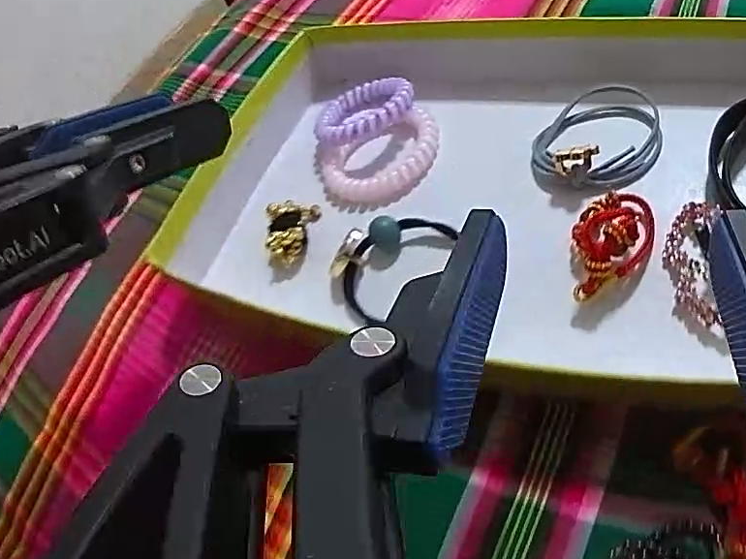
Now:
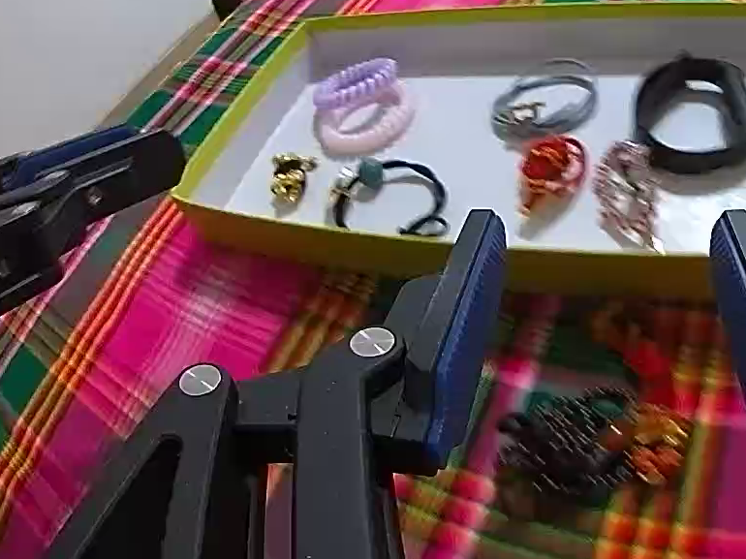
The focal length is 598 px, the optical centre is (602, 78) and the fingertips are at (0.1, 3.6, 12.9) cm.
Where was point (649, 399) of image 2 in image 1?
[738, 536]
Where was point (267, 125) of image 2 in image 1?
[261, 160]
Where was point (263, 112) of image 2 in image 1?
[256, 143]
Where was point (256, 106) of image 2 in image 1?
[249, 133]
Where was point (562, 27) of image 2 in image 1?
[612, 45]
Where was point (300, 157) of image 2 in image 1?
[300, 206]
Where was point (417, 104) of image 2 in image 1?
[438, 139]
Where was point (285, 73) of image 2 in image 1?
[282, 93]
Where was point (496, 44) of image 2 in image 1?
[533, 64]
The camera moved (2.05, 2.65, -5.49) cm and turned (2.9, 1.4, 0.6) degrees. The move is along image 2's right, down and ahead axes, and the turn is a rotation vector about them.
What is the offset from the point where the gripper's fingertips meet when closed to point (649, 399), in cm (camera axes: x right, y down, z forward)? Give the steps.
In image 1: (738, 536)
Lens distortion: too large to triangulate
Estimated depth ≈ 17.4 cm
Right of the camera ≈ 1.5 cm
Down from the camera ≈ 10.5 cm
From the fingertips = (right, down, depth) - fingertips = (1.5, 10.5, 17.4) - (0.1, 3.6, 12.9) = (1.4, 6.9, 4.5) cm
Between the fingers? no
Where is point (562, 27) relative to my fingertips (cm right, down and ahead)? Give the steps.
In image 1: (612, 45)
Lens distortion: small
With the camera's turn undone = (612, 45) rotated by (-2.9, -1.4, -0.6) degrees = (597, 75)
Shift in y = 75 - 27 = 48 px
Pixels from centre = 75 - 78 = -3 px
Depth = (focal length * move down - pixels from centre * move ahead) / shift = (598 * 2.65 - (-3) * (-5.49)) / 48 = (1584.7 - 16.47) / 48 = 1568.23 / 48 = 32.7 cm
Right of the camera = (x - centre x) * depth / focal length = (562 - 602) * 32.7 / 598 = -2.2 cm
Down from the camera = (y - centre y) * depth / focal length = (27 - 78) * 32.7 / 598 = -2.8 cm
From the fingertips = (right, down, depth) - fingertips = (-2.2, -2.8, 32.7) - (0.1, 3.6, 12.9) = (-2.3, -6.4, 19.8) cm
Between the fingers? no
